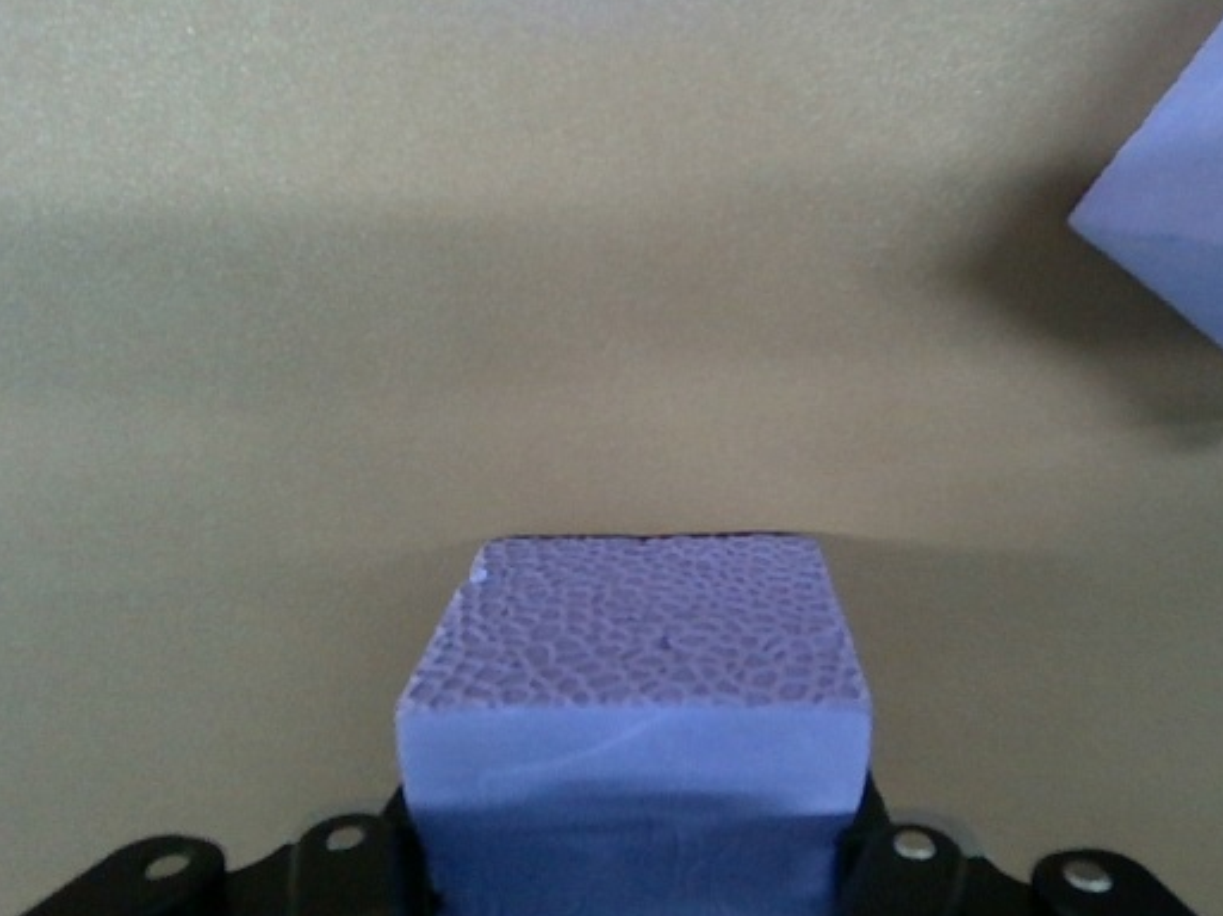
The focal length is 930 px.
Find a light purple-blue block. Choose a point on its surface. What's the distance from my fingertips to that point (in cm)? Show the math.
Where the fingertips would meet: at (650, 784), depth: about 16.4 cm
Light purple-blue block: at (635, 716), depth: about 11.4 cm
Forward = object depth - fingertip depth = 11.4 - 16.4 = -5.0 cm
Right of the fingertips: about 0.1 cm
Down from the fingertips: about -2.8 cm
Straight-line distance = sqrt(forward^2 + right^2 + down^2) = sqrt((-5.0)^2 + 0.1^2 + (-2.8)^2) = 5.7 cm
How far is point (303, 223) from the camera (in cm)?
14.8
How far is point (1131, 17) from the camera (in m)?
0.144
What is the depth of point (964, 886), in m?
0.108
